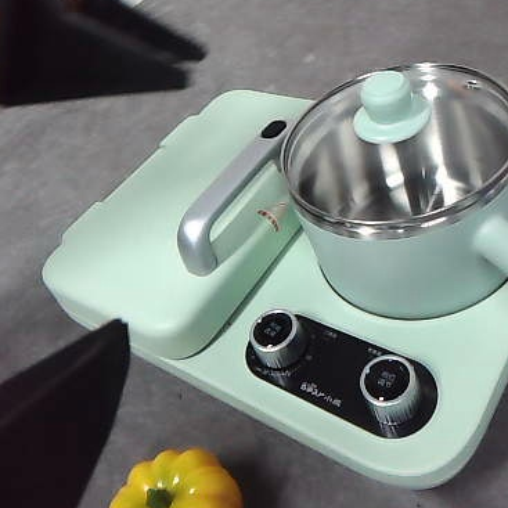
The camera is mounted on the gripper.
Centering the tool tip on the pumpkin seen at 176,490 calls for a sideways translation of 9 cm to the left.
For alignment with the small steamer seen at 413,254, the direction of travel is right.
The lid seen at 403,150 is located 28 cm from the end effector's fingertips.
To bring the jaws onto the pumpkin seen at 176,490 vertically in the wrist view, the gripper should travel 22 cm down.
Along the tool axis, the pumpkin seen at 176,490 sits beyond the tool tip by 17 cm.
